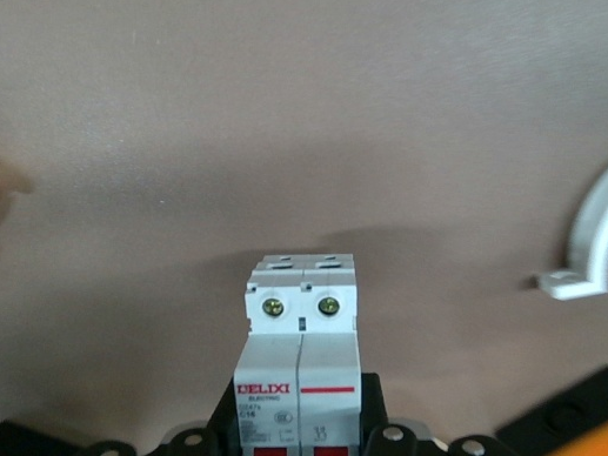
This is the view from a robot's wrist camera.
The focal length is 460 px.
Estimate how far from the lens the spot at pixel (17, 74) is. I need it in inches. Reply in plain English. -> In this image, the depth of the spot at pixel (17, 74) is roughly 8.0 in.
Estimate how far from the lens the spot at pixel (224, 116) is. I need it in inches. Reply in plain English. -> In this image, the depth of the spot at pixel (224, 116) is roughly 7.9 in.
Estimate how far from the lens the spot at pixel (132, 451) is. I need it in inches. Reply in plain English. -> In this image, the depth of the spot at pixel (132, 451) is roughly 4.5 in.
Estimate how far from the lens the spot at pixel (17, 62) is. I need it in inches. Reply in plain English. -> In this image, the depth of the spot at pixel (17, 62) is roughly 8.0 in.
